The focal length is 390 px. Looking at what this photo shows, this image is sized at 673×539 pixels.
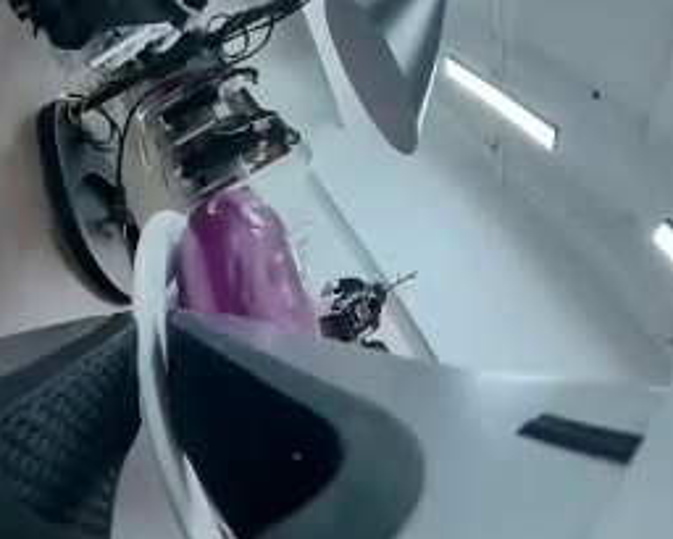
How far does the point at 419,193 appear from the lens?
4.72m

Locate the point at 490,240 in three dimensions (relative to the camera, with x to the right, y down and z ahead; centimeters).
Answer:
(157.4, -23.4, 444.8)

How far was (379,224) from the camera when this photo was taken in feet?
15.29

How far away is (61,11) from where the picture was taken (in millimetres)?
1297

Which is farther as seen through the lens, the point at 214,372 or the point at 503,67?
the point at 503,67

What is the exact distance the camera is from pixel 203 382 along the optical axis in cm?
10.1

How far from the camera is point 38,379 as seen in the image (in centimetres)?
6.8

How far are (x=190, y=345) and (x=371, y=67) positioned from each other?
0.29 meters

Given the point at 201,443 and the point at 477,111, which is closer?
the point at 201,443

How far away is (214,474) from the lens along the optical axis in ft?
0.35

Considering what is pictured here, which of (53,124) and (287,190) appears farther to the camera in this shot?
(287,190)

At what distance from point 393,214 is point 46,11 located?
3994 millimetres

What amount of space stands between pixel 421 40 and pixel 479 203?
179.65 inches

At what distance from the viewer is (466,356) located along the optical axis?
416.1 cm

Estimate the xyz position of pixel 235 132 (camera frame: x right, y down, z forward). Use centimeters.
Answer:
(-111.4, -156.8, 444.6)

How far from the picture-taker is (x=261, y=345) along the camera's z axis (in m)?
0.10

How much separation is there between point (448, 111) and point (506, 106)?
5.613ft

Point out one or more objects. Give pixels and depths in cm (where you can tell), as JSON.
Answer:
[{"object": "eggplant", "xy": [237, 261]}, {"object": "thin white plate", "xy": [153, 356], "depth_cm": 10.9}]
